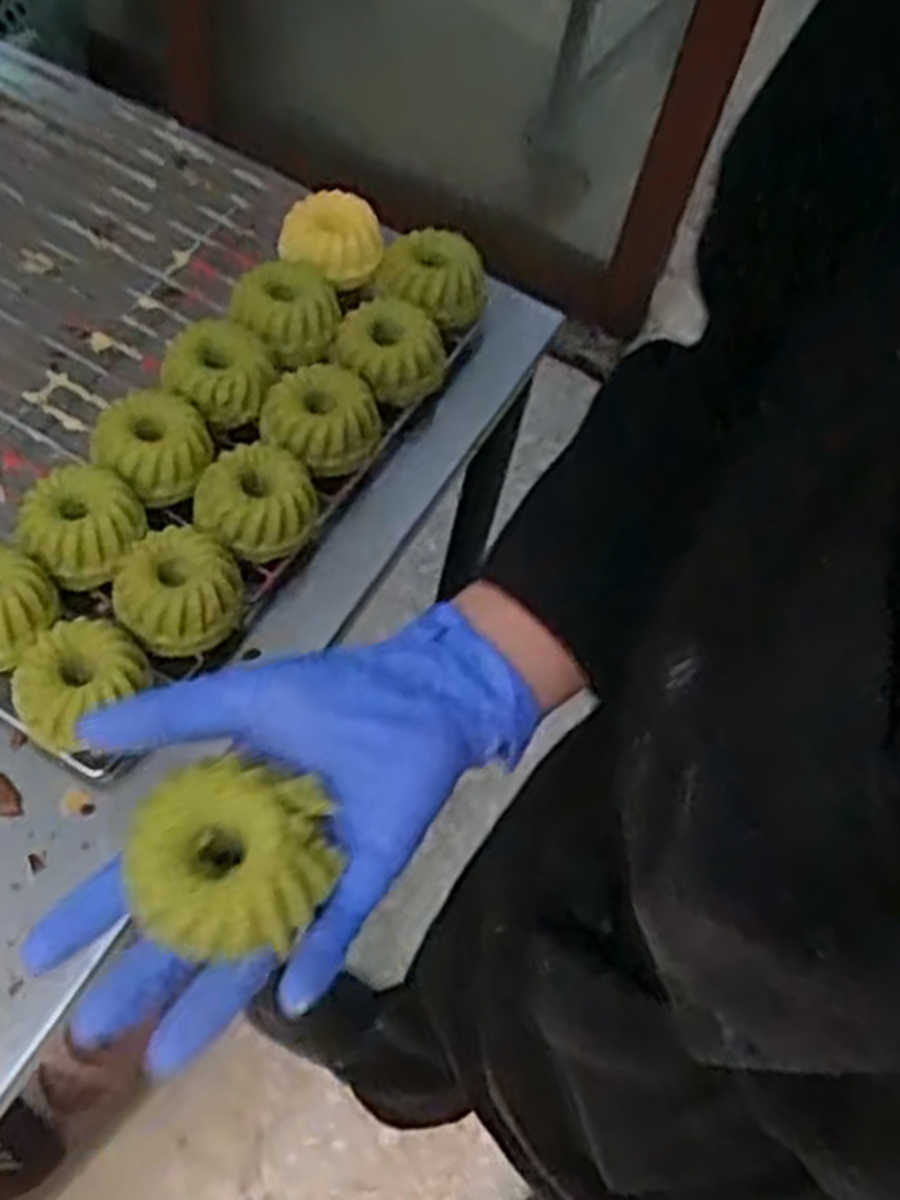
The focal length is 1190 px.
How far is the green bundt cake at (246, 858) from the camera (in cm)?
37.9
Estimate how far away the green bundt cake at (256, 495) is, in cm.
66.1
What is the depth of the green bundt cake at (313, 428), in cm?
69.2
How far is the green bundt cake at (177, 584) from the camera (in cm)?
62.7
